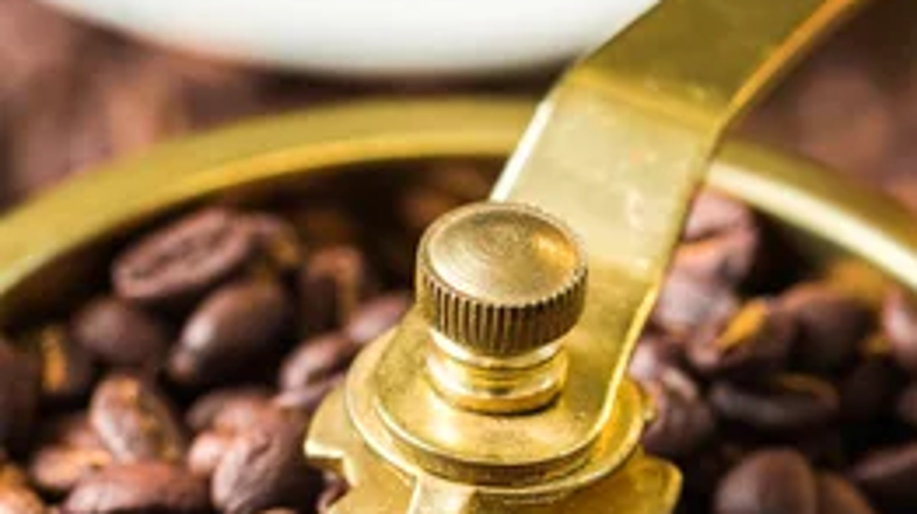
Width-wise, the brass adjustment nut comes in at 0.013 meters.
